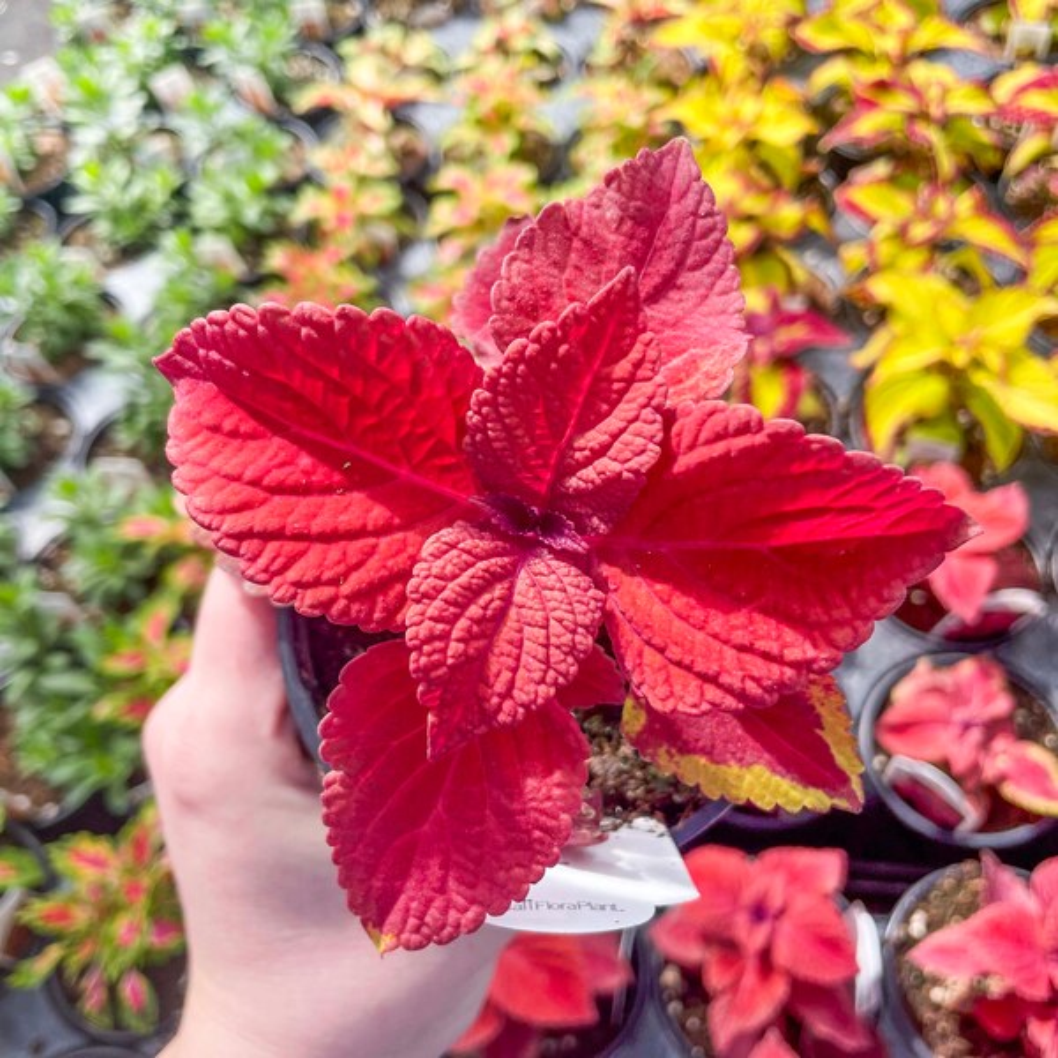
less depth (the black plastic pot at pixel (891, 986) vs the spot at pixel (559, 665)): The spot at pixel (559, 665)
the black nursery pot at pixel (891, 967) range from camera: 64.2 centimeters
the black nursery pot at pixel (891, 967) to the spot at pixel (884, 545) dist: 32.2 centimeters
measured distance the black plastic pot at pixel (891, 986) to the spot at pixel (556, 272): 37.6 centimeters
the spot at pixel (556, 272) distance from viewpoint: 39.9 centimeters
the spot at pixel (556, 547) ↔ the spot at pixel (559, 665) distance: 3.5 centimeters
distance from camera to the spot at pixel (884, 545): 38.0 centimeters
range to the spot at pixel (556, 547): 39.9 centimeters
